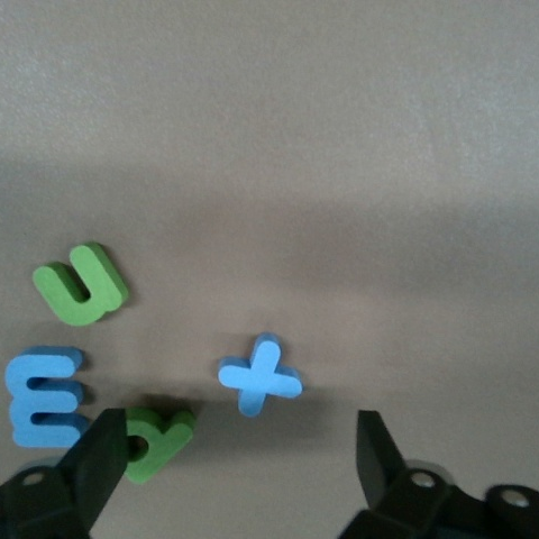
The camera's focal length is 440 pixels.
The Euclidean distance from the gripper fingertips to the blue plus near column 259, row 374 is 3 centimeters.
